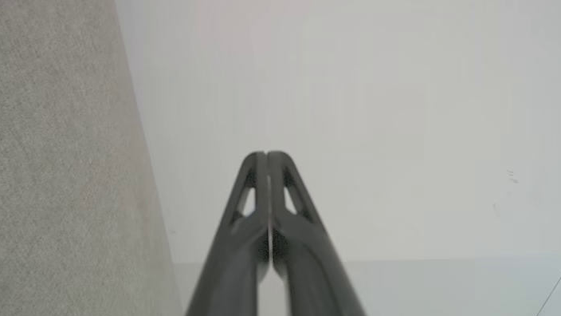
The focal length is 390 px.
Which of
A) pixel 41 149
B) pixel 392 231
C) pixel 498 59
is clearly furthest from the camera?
pixel 392 231

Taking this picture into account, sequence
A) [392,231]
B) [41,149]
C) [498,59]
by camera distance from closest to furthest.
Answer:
[41,149], [498,59], [392,231]

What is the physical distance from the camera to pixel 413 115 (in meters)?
0.61

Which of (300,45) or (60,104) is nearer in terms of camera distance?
(60,104)

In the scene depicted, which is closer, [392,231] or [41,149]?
[41,149]

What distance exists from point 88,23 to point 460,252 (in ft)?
2.50

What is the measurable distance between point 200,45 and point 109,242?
0.32 meters

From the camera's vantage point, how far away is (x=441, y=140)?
2.070 feet

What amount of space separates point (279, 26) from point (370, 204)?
365mm

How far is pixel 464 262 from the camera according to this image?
815 millimetres

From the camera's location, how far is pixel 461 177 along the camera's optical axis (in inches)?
26.65

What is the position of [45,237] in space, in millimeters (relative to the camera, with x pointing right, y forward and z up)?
(-146, 246, -49)

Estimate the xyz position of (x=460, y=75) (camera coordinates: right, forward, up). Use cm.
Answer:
(25.7, 55.5, 11.8)

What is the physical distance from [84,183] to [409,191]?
555 millimetres

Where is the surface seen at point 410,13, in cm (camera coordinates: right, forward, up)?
(17.5, 50.7, 19.3)

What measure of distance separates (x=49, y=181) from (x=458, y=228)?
0.70 m

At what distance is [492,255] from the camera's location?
79.7cm

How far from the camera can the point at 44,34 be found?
0.23 m

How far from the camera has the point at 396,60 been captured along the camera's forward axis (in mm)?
553

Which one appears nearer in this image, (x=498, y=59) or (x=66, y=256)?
(x=66, y=256)

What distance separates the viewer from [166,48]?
0.56 meters

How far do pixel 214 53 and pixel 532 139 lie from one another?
0.51 meters

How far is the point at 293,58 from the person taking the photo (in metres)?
0.56
